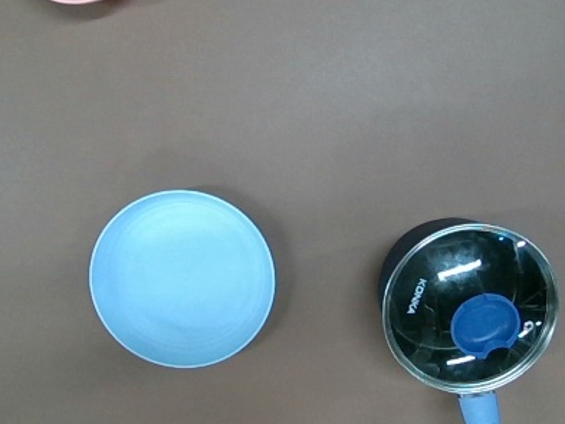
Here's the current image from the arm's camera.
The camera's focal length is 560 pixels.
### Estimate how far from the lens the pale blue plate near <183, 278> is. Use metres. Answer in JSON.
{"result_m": 0.631}

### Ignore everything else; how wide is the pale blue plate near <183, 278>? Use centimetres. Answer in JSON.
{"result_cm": 20.3}

